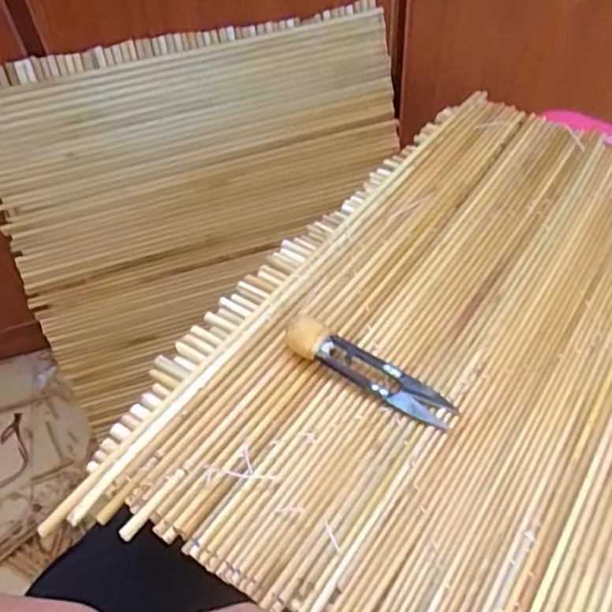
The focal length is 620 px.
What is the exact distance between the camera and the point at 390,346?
1.181ft

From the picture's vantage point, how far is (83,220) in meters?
0.68

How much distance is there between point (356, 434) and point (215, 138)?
45.8 centimetres

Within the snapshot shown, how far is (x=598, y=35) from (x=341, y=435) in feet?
2.41

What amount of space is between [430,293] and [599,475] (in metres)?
0.14

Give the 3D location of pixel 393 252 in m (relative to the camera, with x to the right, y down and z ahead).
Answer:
(0.059, -0.036, 0.412)

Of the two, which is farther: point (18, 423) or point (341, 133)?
point (18, 423)

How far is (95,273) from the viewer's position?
70.0 cm

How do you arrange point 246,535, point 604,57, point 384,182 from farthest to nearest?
point 604,57 > point 384,182 > point 246,535

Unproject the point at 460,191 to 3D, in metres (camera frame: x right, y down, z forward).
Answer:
(0.114, -0.084, 0.454)

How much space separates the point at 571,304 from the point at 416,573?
0.20 meters

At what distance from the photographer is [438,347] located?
35.9 centimetres

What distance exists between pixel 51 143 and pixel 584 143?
0.50 m

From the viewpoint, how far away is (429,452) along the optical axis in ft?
1.02

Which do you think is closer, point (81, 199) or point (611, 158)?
point (611, 158)

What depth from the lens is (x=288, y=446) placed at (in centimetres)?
31.6

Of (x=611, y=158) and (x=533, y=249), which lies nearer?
(x=533, y=249)

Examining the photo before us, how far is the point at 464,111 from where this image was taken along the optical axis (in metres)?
0.53

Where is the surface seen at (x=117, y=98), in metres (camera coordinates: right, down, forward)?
(-0.193, -0.212, 0.631)

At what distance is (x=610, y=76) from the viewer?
2.805ft

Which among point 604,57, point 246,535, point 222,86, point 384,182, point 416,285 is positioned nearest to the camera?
point 246,535

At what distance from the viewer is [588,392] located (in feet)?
1.10

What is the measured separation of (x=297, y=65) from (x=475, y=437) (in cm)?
49.4
